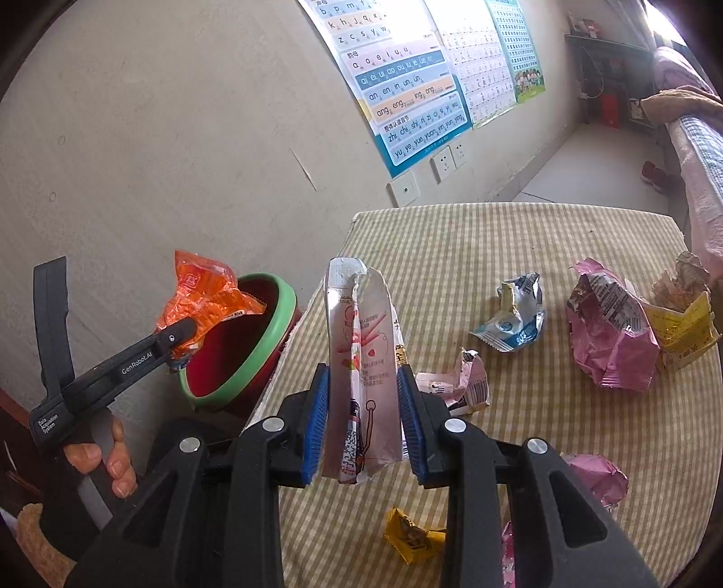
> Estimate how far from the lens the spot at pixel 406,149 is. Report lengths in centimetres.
~64.9 centimetres
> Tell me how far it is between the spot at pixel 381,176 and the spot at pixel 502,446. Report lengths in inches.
~27.0 inches
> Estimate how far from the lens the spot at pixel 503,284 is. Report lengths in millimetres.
~240 millimetres
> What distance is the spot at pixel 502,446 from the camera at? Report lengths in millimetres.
~68 millimetres
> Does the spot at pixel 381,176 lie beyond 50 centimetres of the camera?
yep
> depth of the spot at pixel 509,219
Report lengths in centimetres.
~33.1 centimetres
